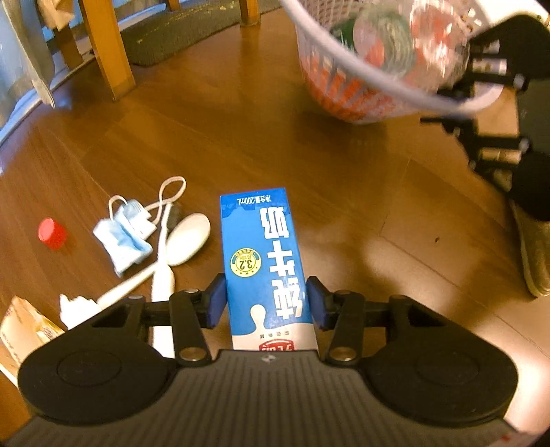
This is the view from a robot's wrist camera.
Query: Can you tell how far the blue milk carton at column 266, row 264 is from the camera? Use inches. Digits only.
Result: 5.7
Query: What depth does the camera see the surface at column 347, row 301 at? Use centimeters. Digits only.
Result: 9.3
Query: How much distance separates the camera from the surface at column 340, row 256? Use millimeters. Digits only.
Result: 254
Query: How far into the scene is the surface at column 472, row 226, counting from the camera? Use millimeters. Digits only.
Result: 272
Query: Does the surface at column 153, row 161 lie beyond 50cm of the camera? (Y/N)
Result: N
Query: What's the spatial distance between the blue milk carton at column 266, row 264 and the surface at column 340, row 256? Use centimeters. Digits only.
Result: 13.5
